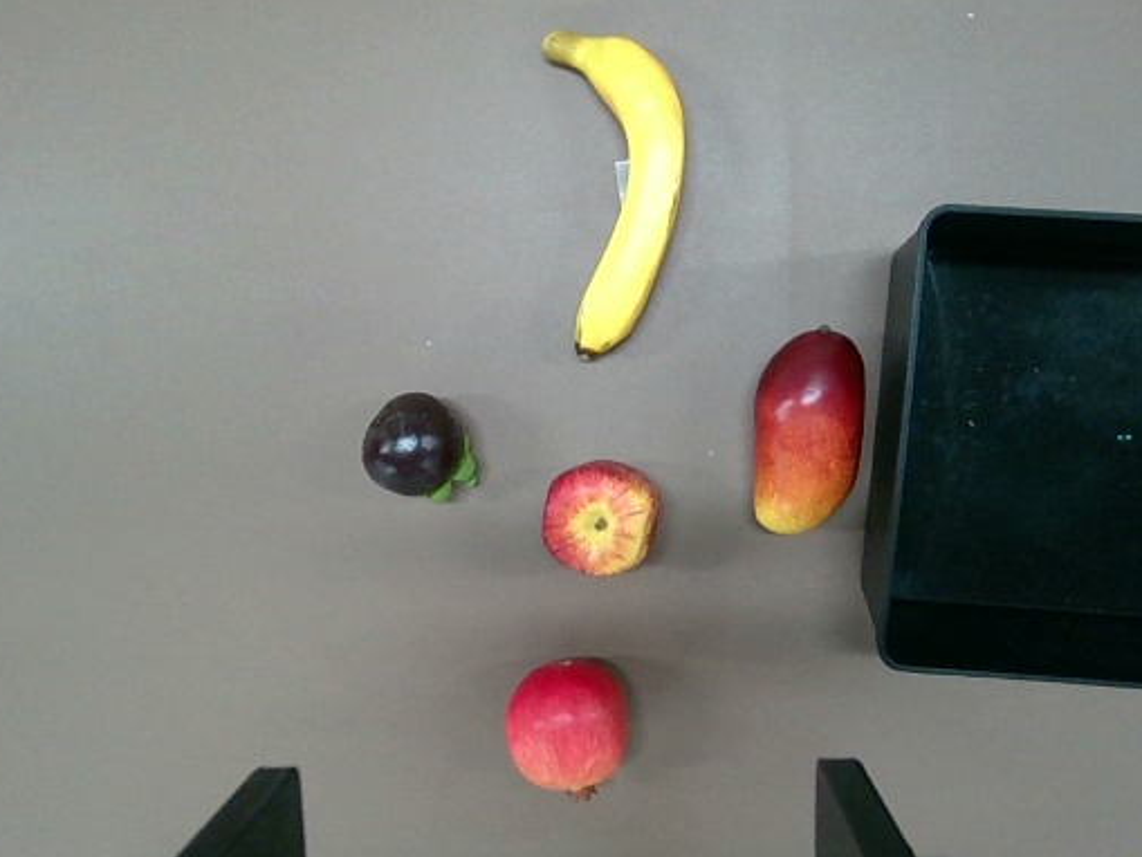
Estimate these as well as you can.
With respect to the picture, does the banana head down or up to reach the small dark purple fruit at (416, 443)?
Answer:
down
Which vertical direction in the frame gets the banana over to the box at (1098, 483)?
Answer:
down
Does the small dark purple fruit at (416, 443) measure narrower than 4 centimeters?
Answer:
No.
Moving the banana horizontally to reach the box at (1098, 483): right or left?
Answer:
right
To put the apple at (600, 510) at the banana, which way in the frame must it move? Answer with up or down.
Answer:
up
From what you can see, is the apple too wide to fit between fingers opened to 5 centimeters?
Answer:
Yes.
